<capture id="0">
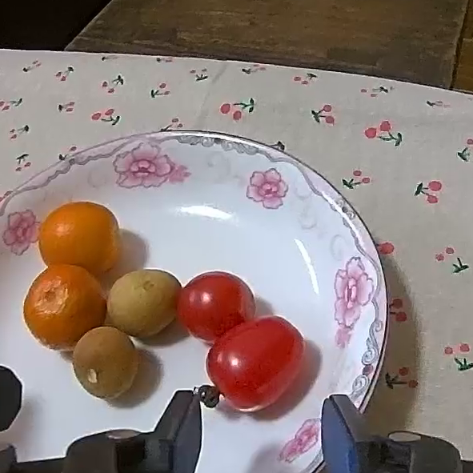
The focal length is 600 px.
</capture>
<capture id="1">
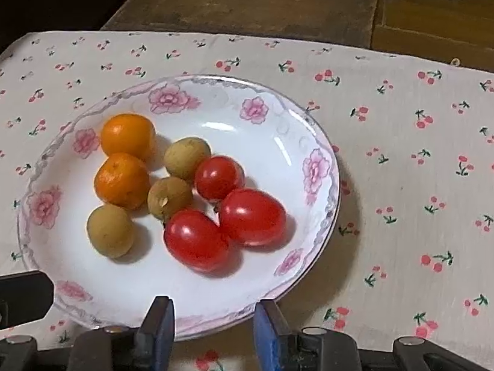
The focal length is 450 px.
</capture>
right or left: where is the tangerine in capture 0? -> left
